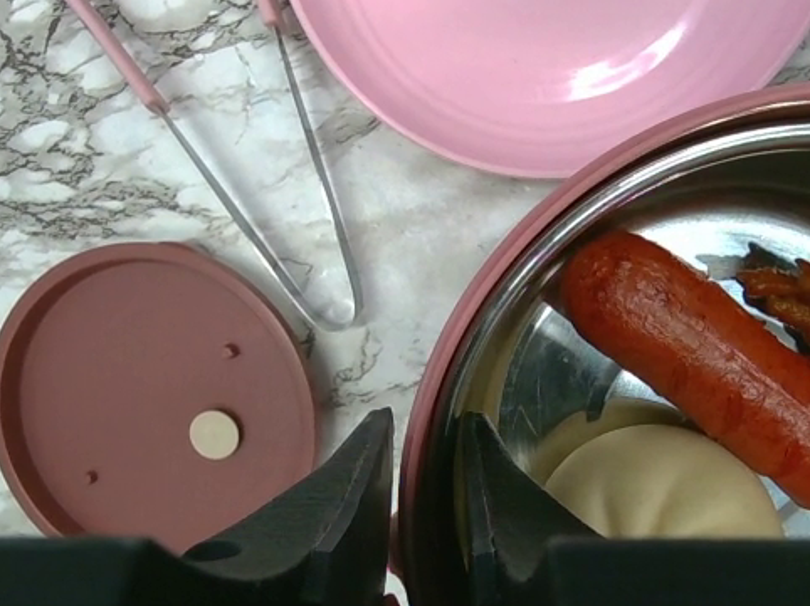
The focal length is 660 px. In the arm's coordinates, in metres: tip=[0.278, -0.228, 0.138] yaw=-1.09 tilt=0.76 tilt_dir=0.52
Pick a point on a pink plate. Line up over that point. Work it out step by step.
Pink plate: pixel (515, 51)
Going straight down, the gripper lands at: (429, 426)
Offset right in the image ≈ 0.024 m
Offset up in the image ≈ 0.117 m
Image right, in the arm's axes = (cos(yaw), sin(yaw)) = (cos(-1.09), sin(-1.09)) = (0.462, -0.887)
Image up, in the arm's axes = (-sin(yaw), cos(yaw)) = (0.887, 0.462)
Move = offset right × image right + offset up × image up = 0.024 × (0.462, -0.887) + 0.117 × (0.887, 0.462) = (0.115, 0.033) m
Goal = tip + move = (0.278, -0.228) + (0.115, 0.033) = (0.393, -0.195) m
Length of the move = √(0.115² + 0.033²) = 0.120 m
Already lined up (within 0.02 m)? 0.120 ≥ 0.02, so no
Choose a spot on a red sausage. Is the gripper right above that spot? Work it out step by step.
Red sausage: pixel (642, 306)
Going straight down, the gripper lands at: (429, 426)
Offset right in the image ≈ 0.045 m
Offset up in the image ≈ 0.027 m
Image right, in the arm's axes = (cos(yaw), sin(yaw)) = (cos(-1.09), sin(-1.09)) = (0.462, -0.887)
Image up, in the arm's axes = (-sin(yaw), cos(yaw)) = (0.887, 0.462)
Move = offset right × image right + offset up × image up = 0.045 × (0.462, -0.887) + 0.027 × (0.887, 0.462) = (0.045, -0.027) m
Goal = tip + move = (0.278, -0.228) + (0.045, -0.027) = (0.323, -0.255) m
Length of the move = √(0.045² + (-0.027)²) = 0.052 m
Lined up (within 0.02 m)? 0.052 ≥ 0.02, so no
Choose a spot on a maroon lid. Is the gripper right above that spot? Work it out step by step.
Maroon lid: pixel (153, 410)
Going straight down, the gripper lands at: (429, 426)
Offset right in the image ≈ -0.127 m
Offset up in the image ≈ -0.024 m, ignoring height (the point only appears above the landing spot because of the viewpoint)
Image right, in the arm's axes = (cos(yaw), sin(yaw)) = (cos(-1.09), sin(-1.09)) = (0.462, -0.887)
Image up, in the arm's axes = (-sin(yaw), cos(yaw)) = (0.887, 0.462)
Move = offset right × image right + offset up × image up = -0.127 × (0.462, -0.887) + (-0.024) × (0.887, 0.462) = (-0.080, 0.102) m
Goal = tip + move = (0.278, -0.228) + (-0.080, 0.102) = (0.198, -0.126) m
Length of the move = √((-0.080)² + 0.102²) = 0.130 m
Lined up (within 0.02 m)? 0.130 ≥ 0.02, so no
